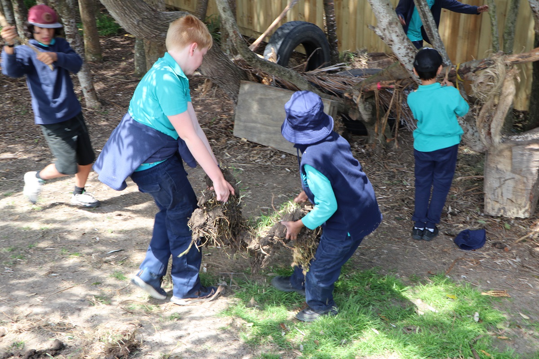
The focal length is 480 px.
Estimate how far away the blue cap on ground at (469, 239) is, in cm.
414.1
